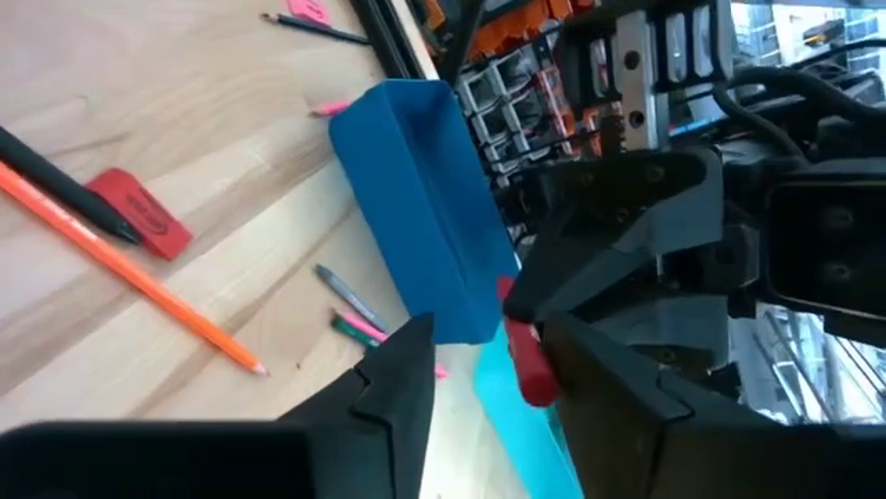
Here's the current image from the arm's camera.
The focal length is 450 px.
The lateral offset of the grey-blue crayon at <334, 282> from the gripper fingertips is 9.6 cm left.
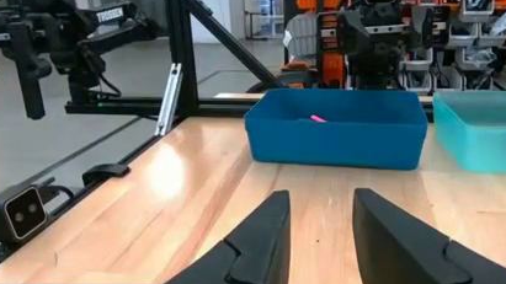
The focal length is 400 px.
The lateral offset of the dark blue bin at <371, 134> from the gripper fingertips is 10.9 cm right.
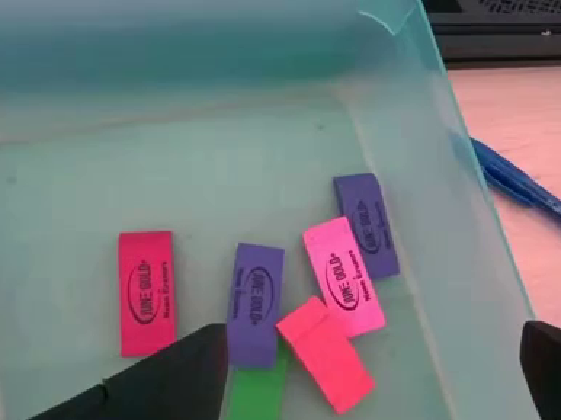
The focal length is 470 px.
The lateral offset of the blue pen at <507, 179> from the gripper fingertips is 7.7 cm right.
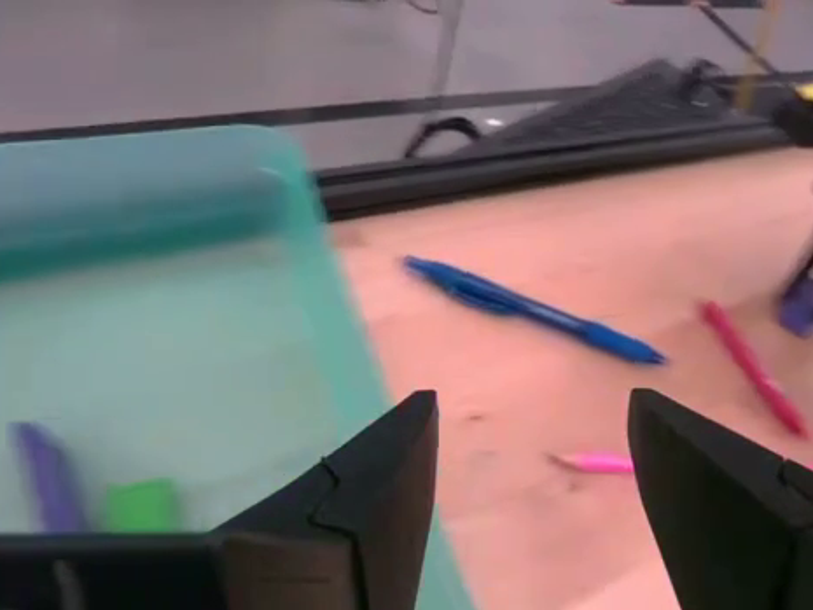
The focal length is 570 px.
The lateral offset of the purple eraser at <48, 471> from the gripper fingertips is 16.0 cm left.
